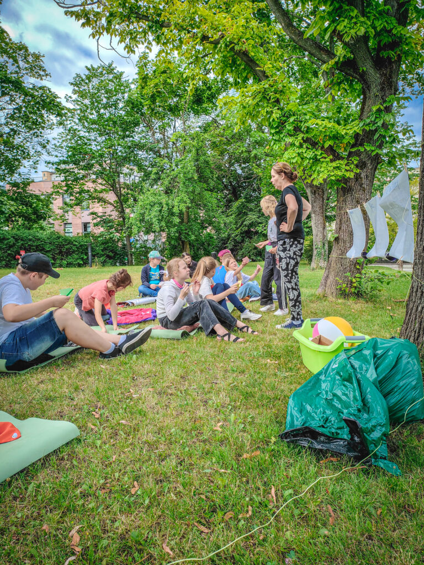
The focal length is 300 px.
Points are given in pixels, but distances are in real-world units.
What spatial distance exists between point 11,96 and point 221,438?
72.7 ft

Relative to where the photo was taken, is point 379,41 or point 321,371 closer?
point 321,371

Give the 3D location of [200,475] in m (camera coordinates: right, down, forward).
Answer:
(-0.07, 1.10, 1.73)

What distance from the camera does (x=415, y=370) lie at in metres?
1.94

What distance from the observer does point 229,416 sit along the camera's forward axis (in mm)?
2283

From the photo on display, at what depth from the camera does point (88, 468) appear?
1814 mm

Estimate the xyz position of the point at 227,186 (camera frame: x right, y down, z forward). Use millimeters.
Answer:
(1160, -7062, 22422)

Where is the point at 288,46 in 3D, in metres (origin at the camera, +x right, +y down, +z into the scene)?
(2.19, -6.78, 8.72)

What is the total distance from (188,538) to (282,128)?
262 inches

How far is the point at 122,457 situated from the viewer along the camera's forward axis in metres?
1.90

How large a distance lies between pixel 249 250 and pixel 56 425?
1802 centimetres

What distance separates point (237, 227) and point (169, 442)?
18.8 metres

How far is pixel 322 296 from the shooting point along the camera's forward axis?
21.6 ft

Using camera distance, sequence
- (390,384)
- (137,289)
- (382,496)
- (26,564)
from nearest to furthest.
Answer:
1. (26,564)
2. (382,496)
3. (390,384)
4. (137,289)

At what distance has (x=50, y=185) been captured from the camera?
3909 centimetres

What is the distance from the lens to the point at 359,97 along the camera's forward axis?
6.50m

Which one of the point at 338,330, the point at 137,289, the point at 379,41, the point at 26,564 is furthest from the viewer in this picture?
the point at 137,289

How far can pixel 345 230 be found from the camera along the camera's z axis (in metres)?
6.36

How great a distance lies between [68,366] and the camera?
11.2 feet

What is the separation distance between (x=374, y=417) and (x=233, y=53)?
7.09m

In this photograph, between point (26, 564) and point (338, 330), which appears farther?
point (338, 330)

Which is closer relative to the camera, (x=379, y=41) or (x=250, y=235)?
(x=379, y=41)

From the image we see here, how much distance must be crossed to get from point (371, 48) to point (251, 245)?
14010mm
